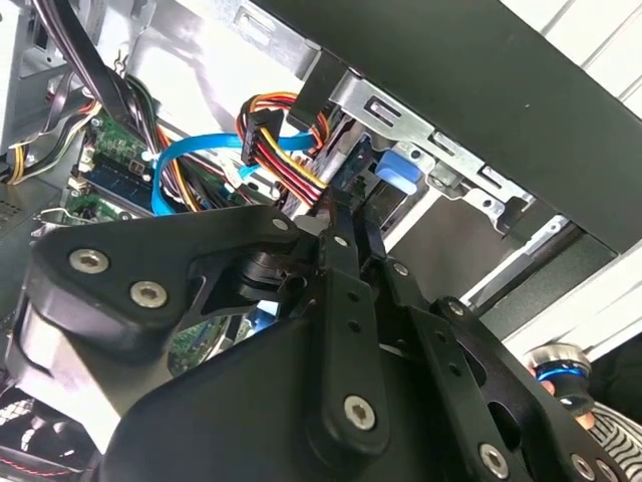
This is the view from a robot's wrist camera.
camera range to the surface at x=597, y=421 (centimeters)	66
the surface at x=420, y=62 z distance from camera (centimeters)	11
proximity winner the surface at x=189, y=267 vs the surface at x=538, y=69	surface at x=189, y=267
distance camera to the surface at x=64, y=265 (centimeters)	7
